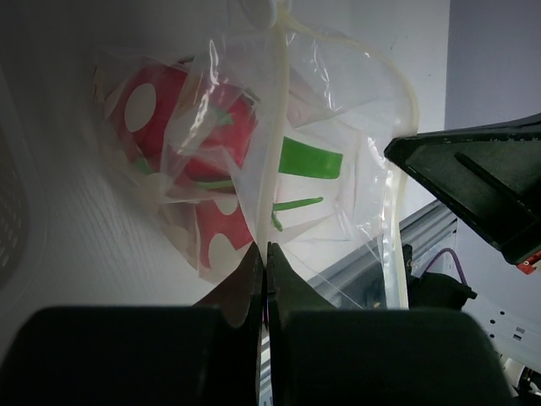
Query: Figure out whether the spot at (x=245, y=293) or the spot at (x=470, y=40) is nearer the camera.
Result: The spot at (x=245, y=293).
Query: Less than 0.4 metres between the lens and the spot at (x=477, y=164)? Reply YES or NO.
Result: YES.
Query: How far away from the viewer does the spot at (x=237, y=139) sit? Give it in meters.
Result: The depth is 0.229 metres.
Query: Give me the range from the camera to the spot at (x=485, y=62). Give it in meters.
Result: About 0.619 metres.
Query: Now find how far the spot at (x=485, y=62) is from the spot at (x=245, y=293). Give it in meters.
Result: approx 0.736 metres
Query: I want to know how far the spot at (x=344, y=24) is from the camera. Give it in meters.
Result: I'd say 0.418 metres.
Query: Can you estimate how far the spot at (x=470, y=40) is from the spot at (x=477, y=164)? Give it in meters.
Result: I get 0.601 metres.
